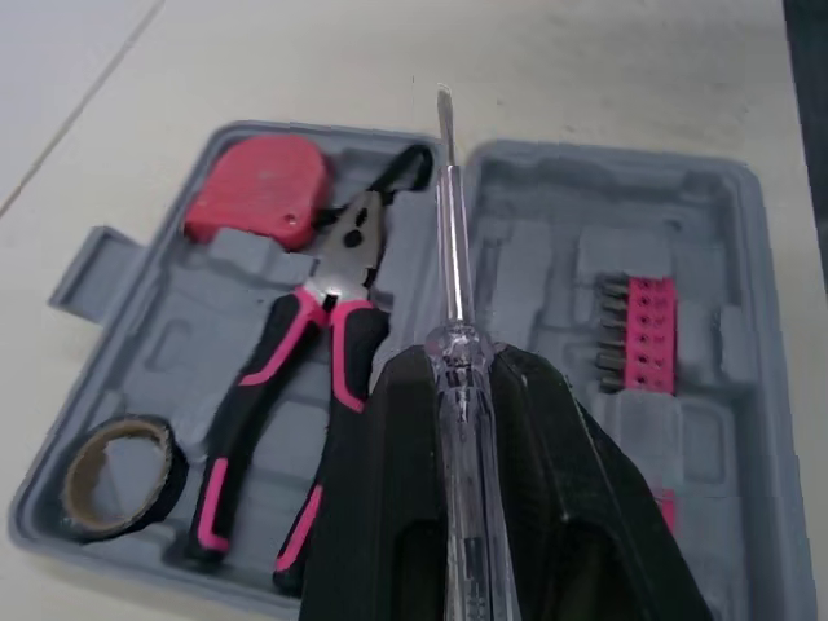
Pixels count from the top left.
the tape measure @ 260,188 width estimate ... 59 millimeters
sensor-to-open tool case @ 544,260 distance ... 197 millimeters
